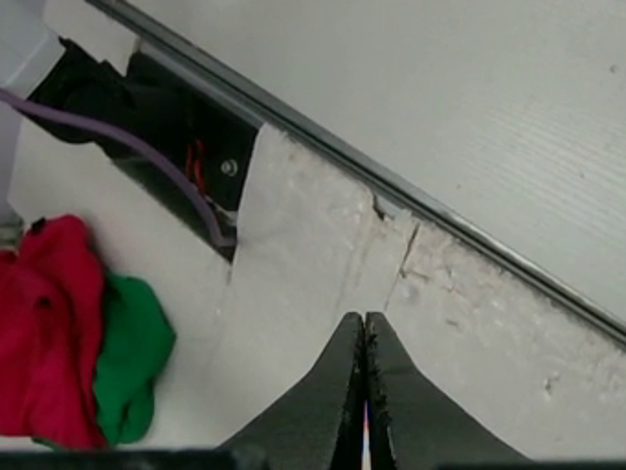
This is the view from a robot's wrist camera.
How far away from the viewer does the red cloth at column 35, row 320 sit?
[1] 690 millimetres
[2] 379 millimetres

1

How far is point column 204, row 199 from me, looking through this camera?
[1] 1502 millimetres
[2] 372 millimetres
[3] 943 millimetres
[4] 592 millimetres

4

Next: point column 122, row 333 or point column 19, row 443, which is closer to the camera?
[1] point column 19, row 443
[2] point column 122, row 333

2

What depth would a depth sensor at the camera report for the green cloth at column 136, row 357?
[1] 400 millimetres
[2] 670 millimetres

2

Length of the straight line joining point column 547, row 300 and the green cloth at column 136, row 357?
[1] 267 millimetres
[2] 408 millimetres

2

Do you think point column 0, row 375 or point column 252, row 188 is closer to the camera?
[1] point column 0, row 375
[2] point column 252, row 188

2

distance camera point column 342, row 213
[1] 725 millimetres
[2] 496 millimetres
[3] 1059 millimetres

2

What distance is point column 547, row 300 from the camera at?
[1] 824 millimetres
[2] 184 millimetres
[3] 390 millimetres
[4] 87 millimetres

3

